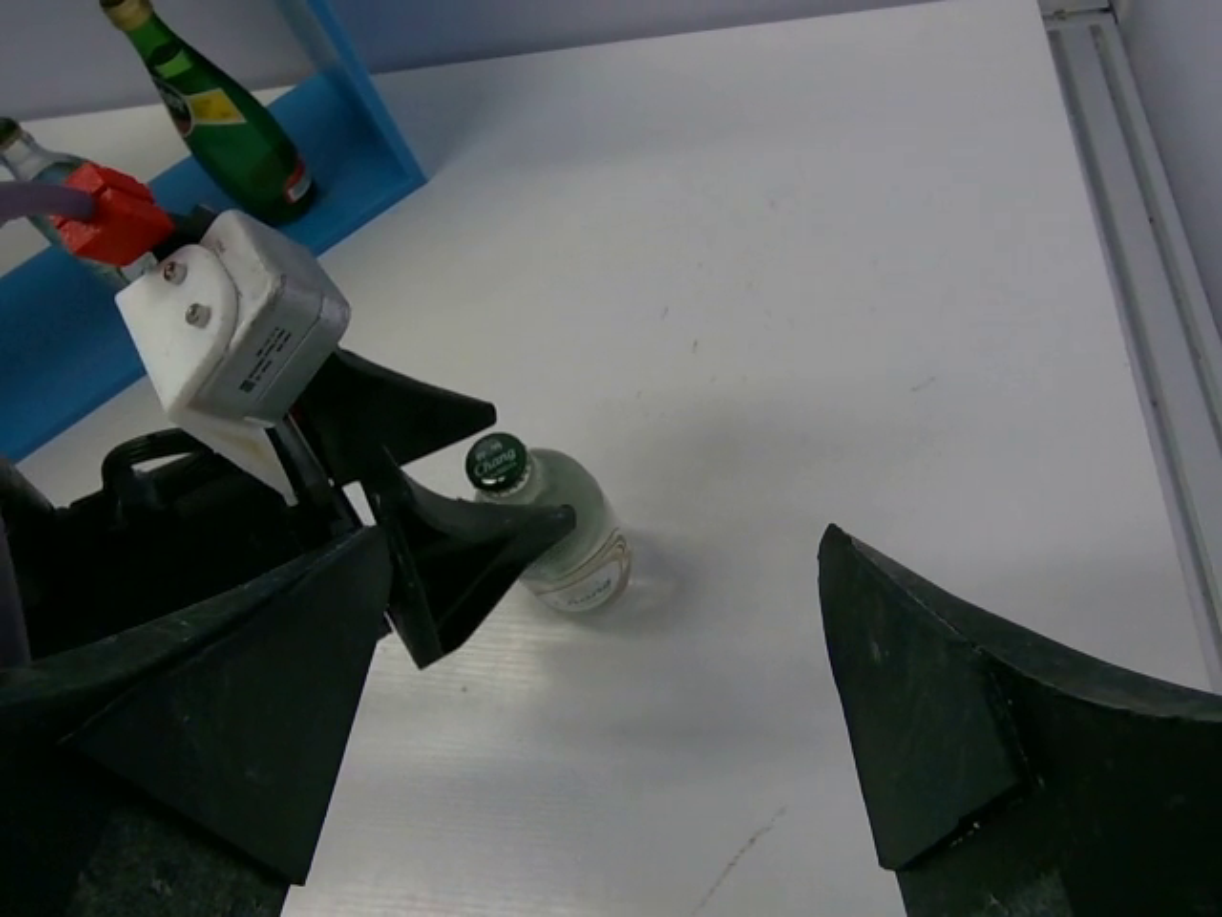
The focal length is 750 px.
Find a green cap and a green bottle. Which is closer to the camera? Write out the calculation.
Green cap: pixel (499, 459), depth: about 31.2 cm
Green bottle: pixel (235, 138), depth: about 55.0 cm
Compare the depths: 31.2 < 55.0
Closer: green cap
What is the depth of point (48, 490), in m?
0.570
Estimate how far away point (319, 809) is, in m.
0.118
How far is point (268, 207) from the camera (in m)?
0.606
